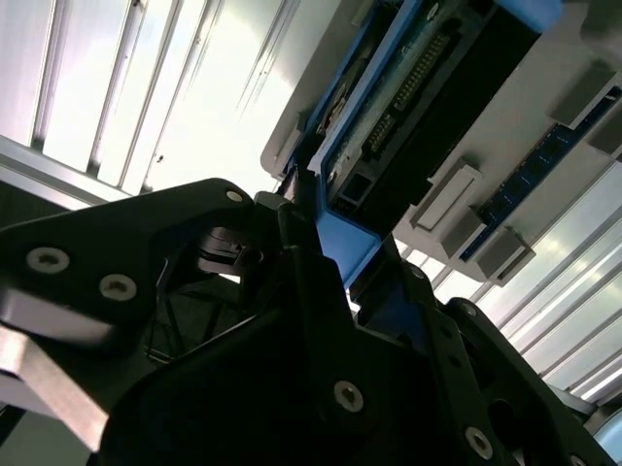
The 3D distance between point (247, 403) and the disk at (428, 87) comes to 85 millimetres.
The range from the camera to point (416, 251) is 308 millimetres.
Of the pair the disk at (428, 87) and point (581, 69), the one farther out is point (581, 69).
The Euclidean distance from point (586, 368) to point (379, 336) measures 392 millimetres.
